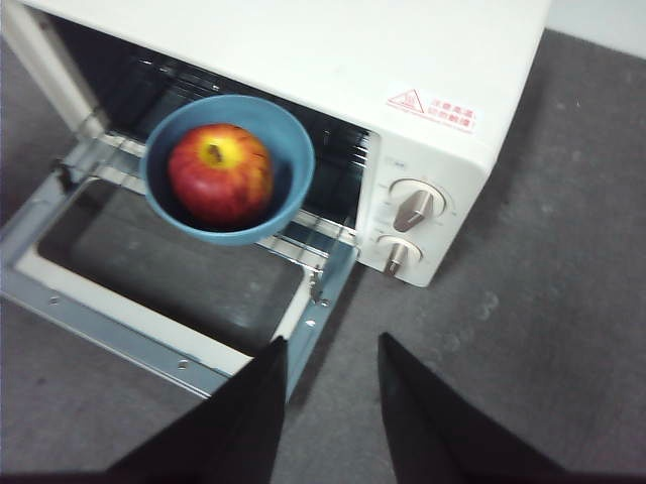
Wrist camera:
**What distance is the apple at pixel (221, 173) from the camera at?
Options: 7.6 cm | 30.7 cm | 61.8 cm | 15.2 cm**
30.7 cm

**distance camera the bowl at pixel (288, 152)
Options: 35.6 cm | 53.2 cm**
35.6 cm

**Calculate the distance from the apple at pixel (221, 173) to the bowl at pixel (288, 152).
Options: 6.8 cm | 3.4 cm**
6.8 cm

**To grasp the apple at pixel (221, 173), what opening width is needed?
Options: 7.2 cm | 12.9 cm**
7.2 cm

